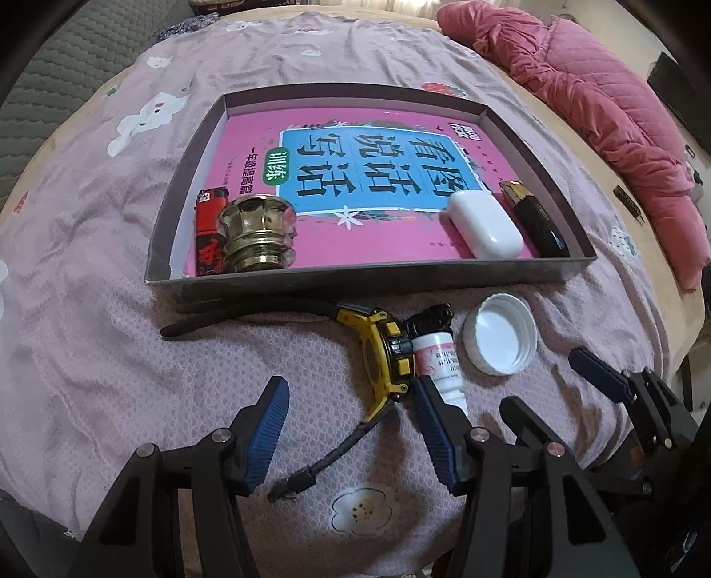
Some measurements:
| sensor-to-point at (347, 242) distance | 16 cm. |
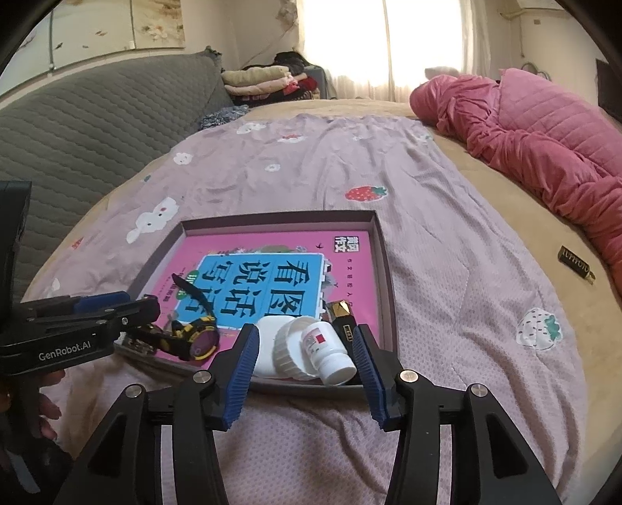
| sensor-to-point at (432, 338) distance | 19 cm. |
